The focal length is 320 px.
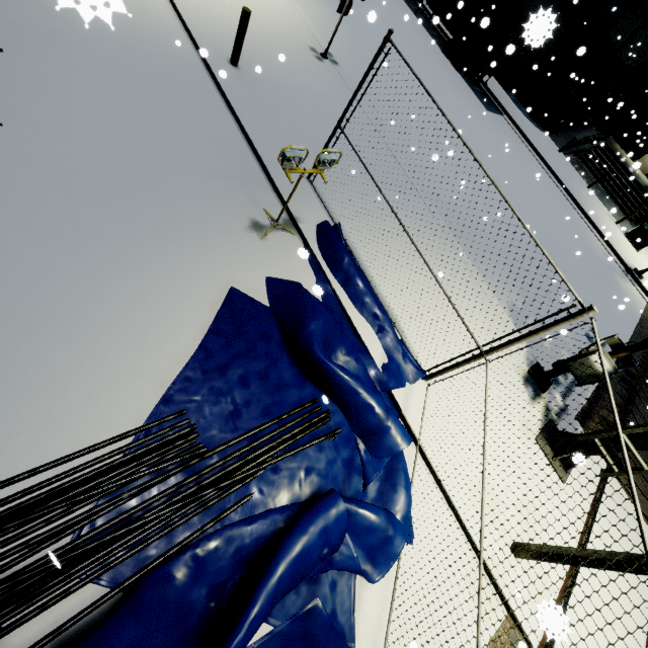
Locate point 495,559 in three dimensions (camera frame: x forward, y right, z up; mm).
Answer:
(5477, 2901, -3979)

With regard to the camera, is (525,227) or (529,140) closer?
(525,227)

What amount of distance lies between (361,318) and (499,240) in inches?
336

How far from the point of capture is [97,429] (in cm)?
379

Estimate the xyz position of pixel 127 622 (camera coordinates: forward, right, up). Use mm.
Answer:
(2912, -1770, -2680)

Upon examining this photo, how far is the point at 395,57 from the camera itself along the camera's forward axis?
50.6 ft

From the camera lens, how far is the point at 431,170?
11.8 m

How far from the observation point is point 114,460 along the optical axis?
3.63m

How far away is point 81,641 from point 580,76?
105ft

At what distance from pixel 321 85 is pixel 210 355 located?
9.50 m

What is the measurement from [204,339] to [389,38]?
5.64 m

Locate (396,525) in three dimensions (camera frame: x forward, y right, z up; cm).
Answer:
(477, 107, -297)

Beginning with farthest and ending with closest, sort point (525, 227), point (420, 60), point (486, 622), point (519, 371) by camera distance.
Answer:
1. point (420, 60)
2. point (519, 371)
3. point (486, 622)
4. point (525, 227)

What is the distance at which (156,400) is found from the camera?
4199 mm

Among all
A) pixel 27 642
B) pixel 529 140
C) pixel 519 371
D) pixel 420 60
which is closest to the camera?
pixel 27 642

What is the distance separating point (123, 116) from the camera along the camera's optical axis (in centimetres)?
595

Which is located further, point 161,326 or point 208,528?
point 161,326

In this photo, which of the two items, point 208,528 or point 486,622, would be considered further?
point 486,622

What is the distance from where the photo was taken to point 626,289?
17125 mm

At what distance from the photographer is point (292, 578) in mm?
3660

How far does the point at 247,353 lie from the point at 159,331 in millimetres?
1279

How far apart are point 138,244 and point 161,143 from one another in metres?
2.45

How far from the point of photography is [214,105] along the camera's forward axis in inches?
289
